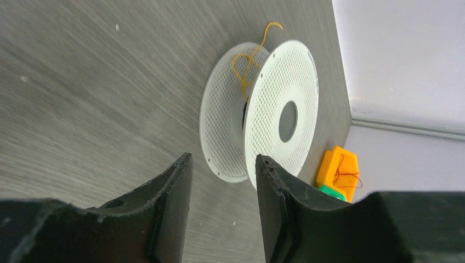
the spool located at [285, 109] lateral offset from the jaws: right: 0.071 m
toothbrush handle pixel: not in view
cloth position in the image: not visible
